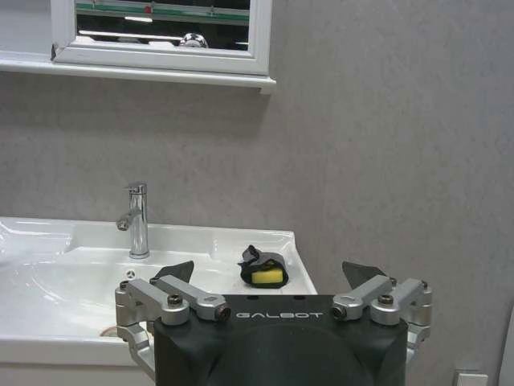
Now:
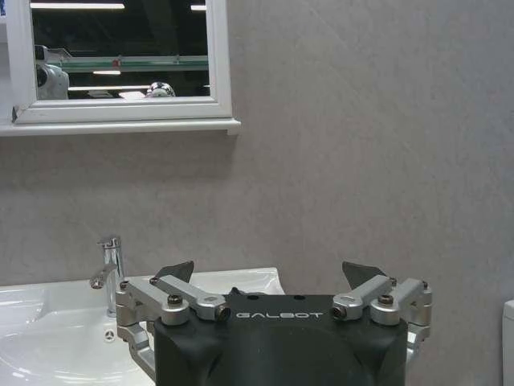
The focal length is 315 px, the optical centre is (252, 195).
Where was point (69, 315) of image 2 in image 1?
[95, 252]
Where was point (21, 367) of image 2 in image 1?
[51, 291]
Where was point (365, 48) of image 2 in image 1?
[416, 13]
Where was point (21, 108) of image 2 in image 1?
[60, 46]
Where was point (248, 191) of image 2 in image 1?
[275, 154]
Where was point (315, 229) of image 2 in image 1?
[336, 199]
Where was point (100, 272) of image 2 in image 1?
[126, 215]
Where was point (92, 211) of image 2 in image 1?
[122, 156]
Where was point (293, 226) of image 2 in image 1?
[315, 193]
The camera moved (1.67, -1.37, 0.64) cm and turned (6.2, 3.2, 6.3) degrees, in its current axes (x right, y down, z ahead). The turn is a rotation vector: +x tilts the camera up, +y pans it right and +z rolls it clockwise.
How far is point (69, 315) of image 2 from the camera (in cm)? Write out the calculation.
In image 1: (95, 252)
Lens distortion: small
Corrected for the turn = (95, 252) rotated by (-6.2, -3.2, -6.3) degrees = (77, 309)
Parallax in x = 77 − 69 = 8 px, too small to triangulate
Depth ≈ 76.1 cm
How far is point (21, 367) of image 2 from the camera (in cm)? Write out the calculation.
In image 1: (51, 291)
Lens distortion: small
Corrected for the turn = (51, 291) rotated by (-6.2, -3.2, -6.3) degrees = (30, 359)
Parallax in x = 30 − 21 = 9 px, too small to triangulate
Depth ≈ 66.1 cm
